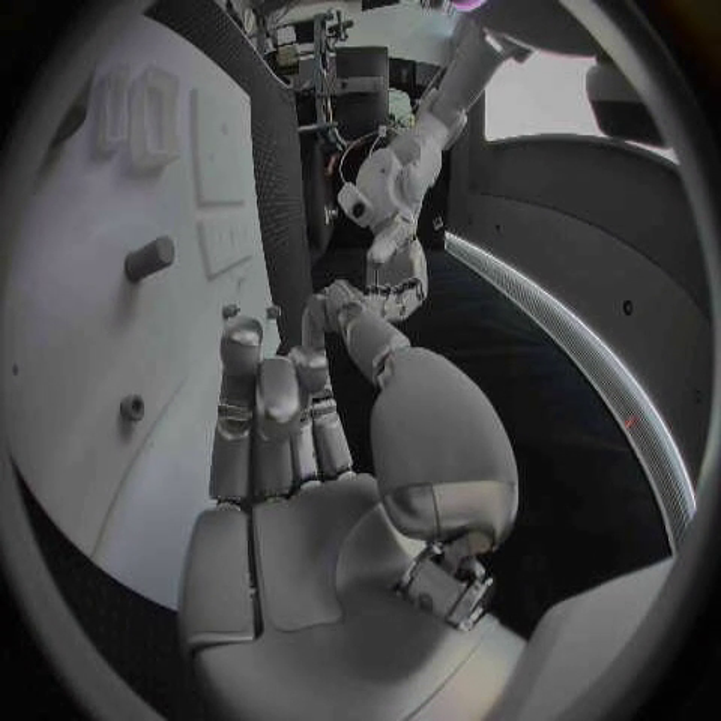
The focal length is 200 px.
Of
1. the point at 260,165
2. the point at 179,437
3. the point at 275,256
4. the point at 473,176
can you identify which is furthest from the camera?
the point at 473,176

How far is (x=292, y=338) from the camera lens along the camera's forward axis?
1.732 feet

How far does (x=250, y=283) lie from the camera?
284 millimetres

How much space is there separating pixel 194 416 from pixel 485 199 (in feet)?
8.239

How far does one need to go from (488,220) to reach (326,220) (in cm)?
165.2

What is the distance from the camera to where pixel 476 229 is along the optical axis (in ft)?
6.182

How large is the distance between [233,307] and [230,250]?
0.208 feet

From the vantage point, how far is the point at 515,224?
1295mm

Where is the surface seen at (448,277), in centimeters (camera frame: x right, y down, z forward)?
(103.2, -73.9, 202.4)

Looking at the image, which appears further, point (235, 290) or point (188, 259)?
point (235, 290)

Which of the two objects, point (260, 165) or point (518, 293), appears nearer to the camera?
point (260, 165)

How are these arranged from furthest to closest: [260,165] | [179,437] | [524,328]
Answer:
[524,328]
[260,165]
[179,437]

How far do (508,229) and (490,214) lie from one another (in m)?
0.295

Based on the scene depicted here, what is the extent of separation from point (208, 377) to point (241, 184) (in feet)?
0.729

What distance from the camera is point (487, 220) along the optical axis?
1.663 metres

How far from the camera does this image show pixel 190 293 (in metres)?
0.151

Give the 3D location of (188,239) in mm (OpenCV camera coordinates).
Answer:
(-159, -93, 141)

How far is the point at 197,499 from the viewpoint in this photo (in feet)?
0.473

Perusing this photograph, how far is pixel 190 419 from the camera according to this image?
151 millimetres

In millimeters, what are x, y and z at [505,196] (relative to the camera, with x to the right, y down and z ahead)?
(1384, -1212, 1312)

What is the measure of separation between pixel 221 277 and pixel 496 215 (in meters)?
2.300

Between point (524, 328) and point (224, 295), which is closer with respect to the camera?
point (224, 295)

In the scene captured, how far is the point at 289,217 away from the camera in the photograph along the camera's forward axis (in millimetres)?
479
